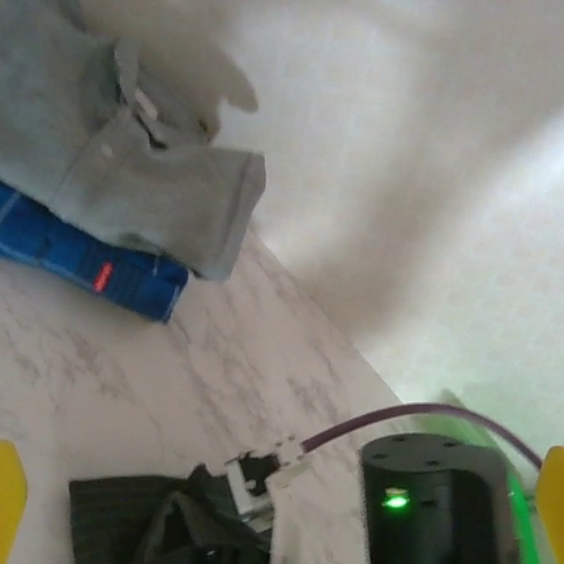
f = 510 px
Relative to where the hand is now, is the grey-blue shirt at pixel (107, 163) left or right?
left
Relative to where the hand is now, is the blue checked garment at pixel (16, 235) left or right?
left
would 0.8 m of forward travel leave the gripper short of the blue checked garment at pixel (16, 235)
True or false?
false
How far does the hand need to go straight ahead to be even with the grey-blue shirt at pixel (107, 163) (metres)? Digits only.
0.361
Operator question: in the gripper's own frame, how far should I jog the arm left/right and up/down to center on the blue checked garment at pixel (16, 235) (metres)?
left by 0.218; down by 0.078
